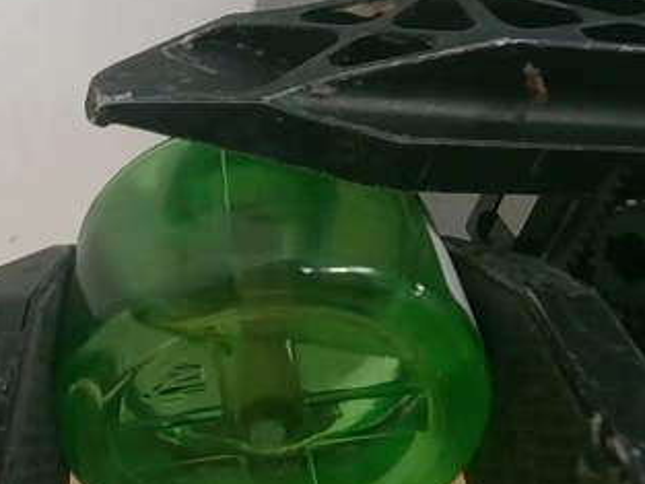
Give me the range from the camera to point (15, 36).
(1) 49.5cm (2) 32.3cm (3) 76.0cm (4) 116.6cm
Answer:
2
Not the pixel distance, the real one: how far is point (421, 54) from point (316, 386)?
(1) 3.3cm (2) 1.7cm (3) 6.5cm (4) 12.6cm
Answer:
1
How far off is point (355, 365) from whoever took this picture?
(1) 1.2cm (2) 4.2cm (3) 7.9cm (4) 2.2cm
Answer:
3
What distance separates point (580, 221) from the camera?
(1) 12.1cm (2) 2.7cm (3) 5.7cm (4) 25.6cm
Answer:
1
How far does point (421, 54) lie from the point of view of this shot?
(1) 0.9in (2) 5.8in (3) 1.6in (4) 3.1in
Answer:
4
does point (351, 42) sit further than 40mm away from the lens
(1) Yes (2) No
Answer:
1
